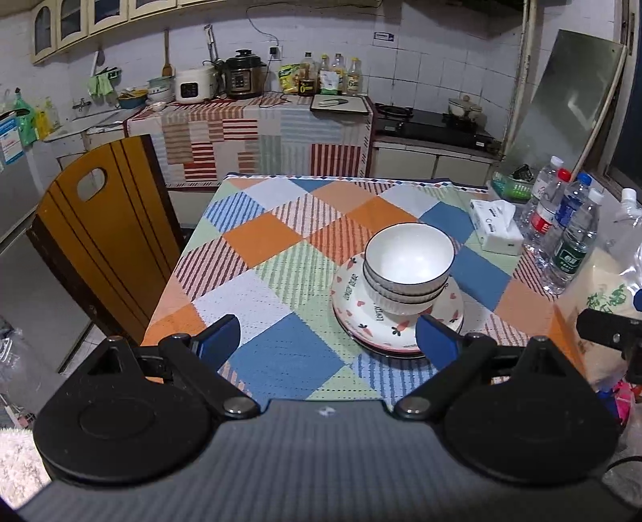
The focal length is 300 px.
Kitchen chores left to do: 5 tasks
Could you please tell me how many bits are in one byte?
Eight bits

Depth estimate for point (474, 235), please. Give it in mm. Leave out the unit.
620

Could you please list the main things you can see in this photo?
I can see a table with a patchwork cloth, stacked bowls and plates, plastic bottles, a wooden chair, a stove and kitchen cabinets.

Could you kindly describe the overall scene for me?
This is a home kitchen with white tiled walls and a table covered by a colourful patchwork-patterned cloth. Bowls and plates are stacked on the table, with plastic bottles grouped at its right side. Cooking appliances and bottles line the counter behind, and black gripper parts fill the foreground.

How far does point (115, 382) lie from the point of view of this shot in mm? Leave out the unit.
57

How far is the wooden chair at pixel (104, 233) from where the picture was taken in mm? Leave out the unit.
525

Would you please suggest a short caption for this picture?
Kitchen table seen past a black gripper

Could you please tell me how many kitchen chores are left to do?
5 tasks

